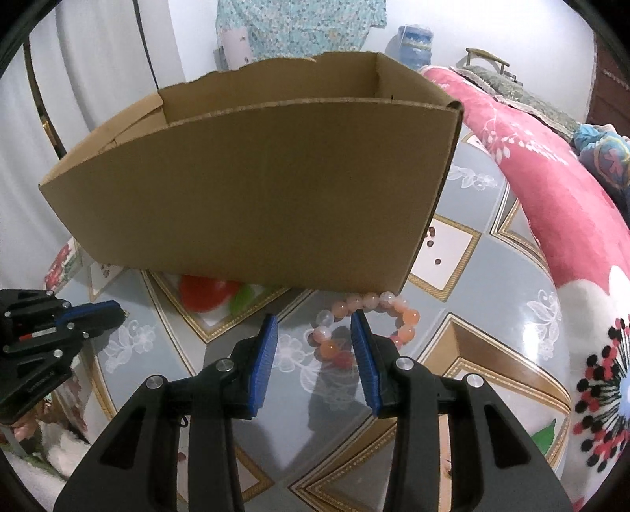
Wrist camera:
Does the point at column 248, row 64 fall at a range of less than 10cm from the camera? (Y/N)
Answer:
N.
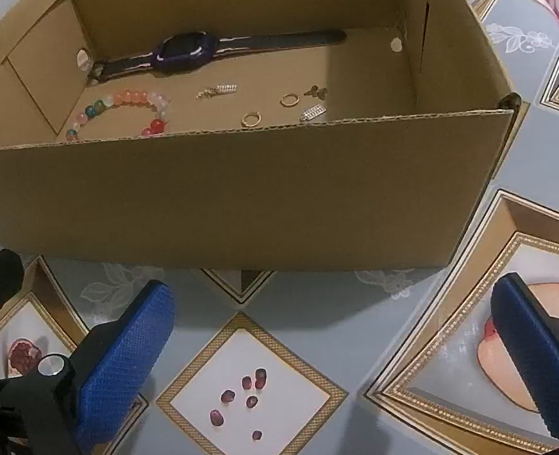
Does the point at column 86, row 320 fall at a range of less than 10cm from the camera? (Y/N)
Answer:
N.
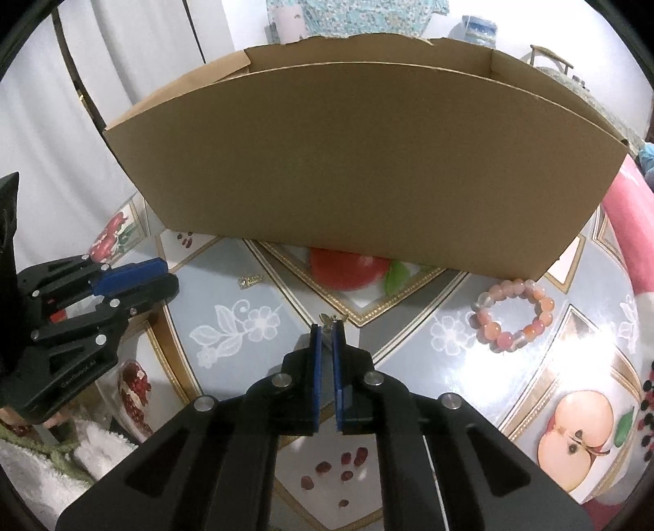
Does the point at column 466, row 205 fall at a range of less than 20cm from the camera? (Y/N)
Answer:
Y.
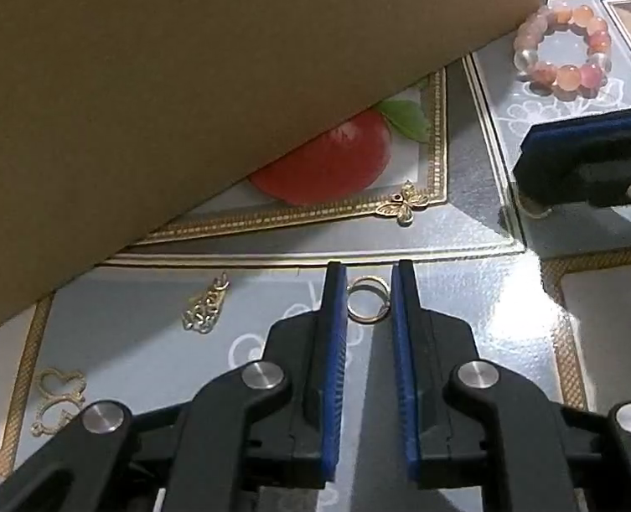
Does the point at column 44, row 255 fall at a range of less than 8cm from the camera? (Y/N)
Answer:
N.
